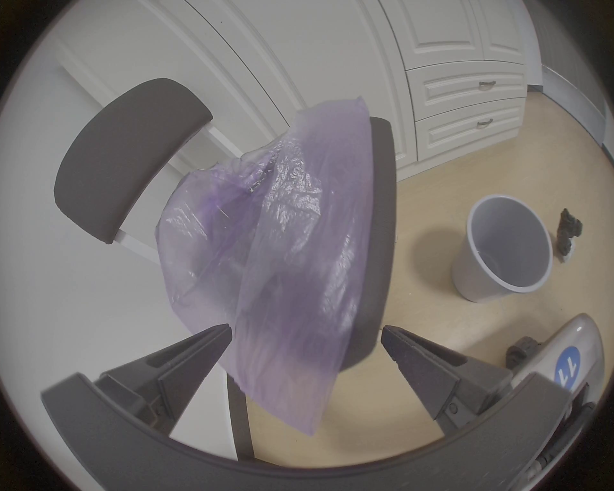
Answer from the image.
**Question:** Compared with the spot at (449, 211), is the spot at (264, 109) closer to the camera?
A. Yes
B. No
**Answer:** A

**Question:** Compared with the spot at (367, 98), is the spot at (386, 192) closer to the camera?
A. Yes
B. No
**Answer:** A

**Question:** Compared with the spot at (168, 253), is the spot at (454, 265) closer to the camera?
A. Yes
B. No
**Answer:** B

**Question:** Next, the distance between the spot at (404, 358) and the spot at (454, 265).
A. 86.4 cm
B. 54.2 cm
C. 34.0 cm
D. 137.8 cm
**Answer:** B

**Question:** the depth at the spot at (404, 358)?
A. 6.7 cm
B. 3.5 cm
C. 1.0 cm
D. 1.8 cm
**Answer:** A

